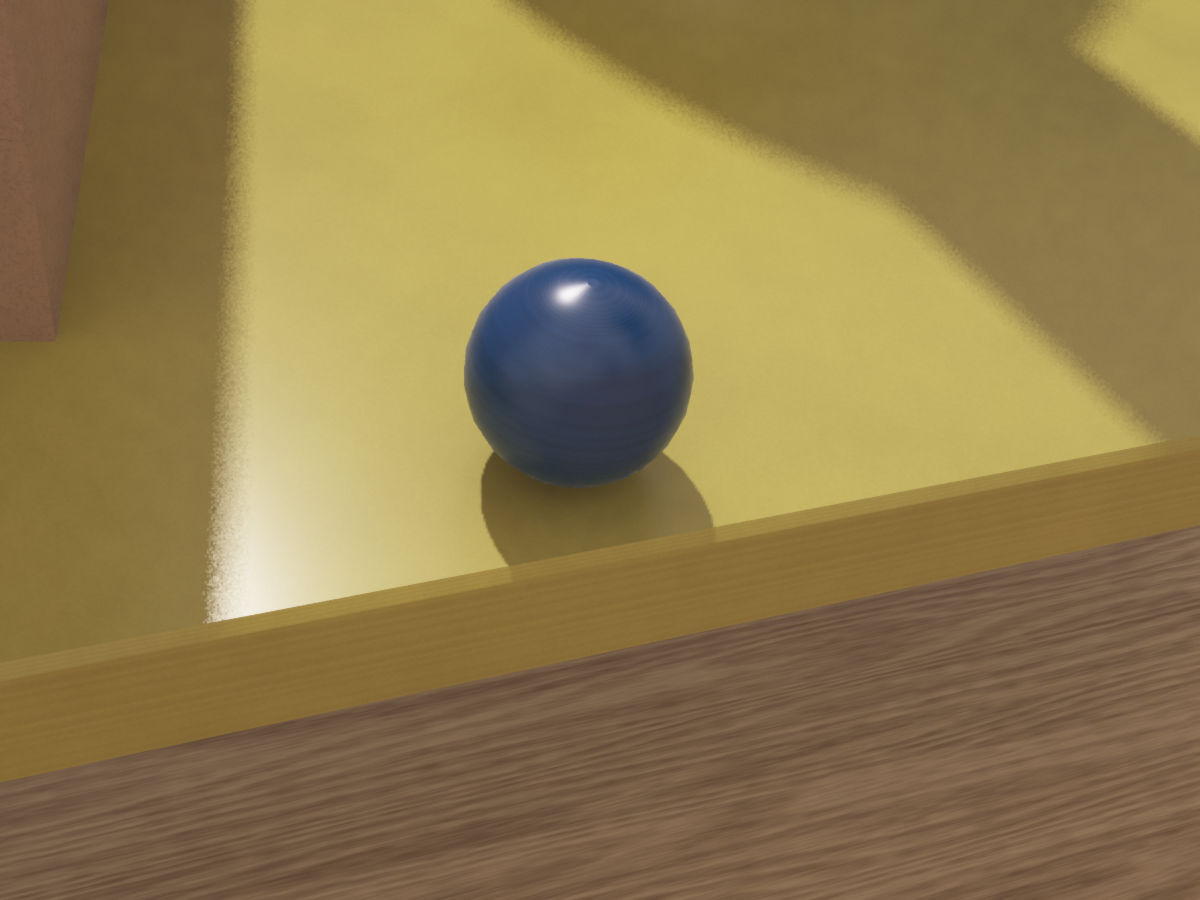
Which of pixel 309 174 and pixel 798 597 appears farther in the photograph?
pixel 309 174

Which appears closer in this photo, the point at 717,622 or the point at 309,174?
the point at 717,622

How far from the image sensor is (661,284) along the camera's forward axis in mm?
317

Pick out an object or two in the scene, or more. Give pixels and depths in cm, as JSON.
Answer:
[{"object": "ball", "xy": [578, 372], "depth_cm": 24.3}]

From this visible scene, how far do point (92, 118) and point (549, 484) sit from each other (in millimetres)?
143

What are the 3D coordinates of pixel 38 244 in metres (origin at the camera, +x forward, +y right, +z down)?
(0.265, -0.098, -0.036)

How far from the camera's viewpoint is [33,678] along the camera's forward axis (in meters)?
0.231

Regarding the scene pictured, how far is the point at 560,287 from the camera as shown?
9.79 inches

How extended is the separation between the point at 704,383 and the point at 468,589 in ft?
0.231

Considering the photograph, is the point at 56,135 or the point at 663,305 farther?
the point at 56,135

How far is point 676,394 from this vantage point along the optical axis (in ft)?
0.830

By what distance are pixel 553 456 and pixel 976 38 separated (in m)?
0.228

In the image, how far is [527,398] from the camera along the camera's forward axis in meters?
0.246

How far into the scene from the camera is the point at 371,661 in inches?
10.15

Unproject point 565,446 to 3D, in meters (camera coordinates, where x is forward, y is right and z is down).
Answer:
(0.248, -0.006, -0.001)

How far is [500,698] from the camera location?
1.377 m

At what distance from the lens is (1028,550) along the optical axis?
31.0cm

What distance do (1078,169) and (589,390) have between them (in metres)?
0.185
